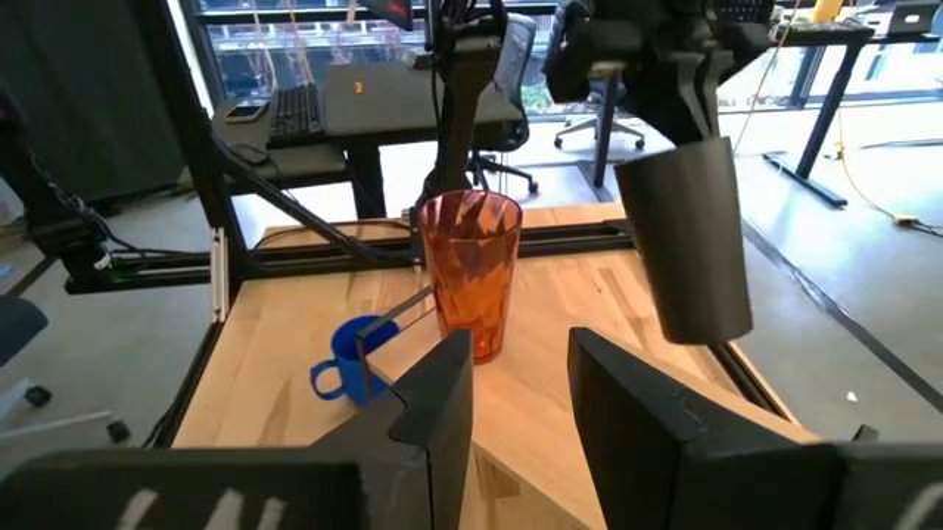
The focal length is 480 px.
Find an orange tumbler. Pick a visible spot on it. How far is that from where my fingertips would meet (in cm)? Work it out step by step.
Where the fingertips would meet: at (528, 347), depth ≈ 10.9 cm
Orange tumbler: at (469, 220), depth ≈ 45.5 cm
Forward = object depth - fingertip depth = 45.5 - 10.9 = 34.6 cm
Right of the fingertips ≈ -2.2 cm
Down from the fingertips ≈ -6.2 cm
Total distance = √(forward² + right² + down²) = √(34.6² + (-2.2)² + (-6.2)²) = 35.2 cm
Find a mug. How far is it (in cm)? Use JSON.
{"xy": [345, 361], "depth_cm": 56.7}
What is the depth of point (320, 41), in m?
3.480
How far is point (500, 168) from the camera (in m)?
3.057
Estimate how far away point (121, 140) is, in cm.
260.9
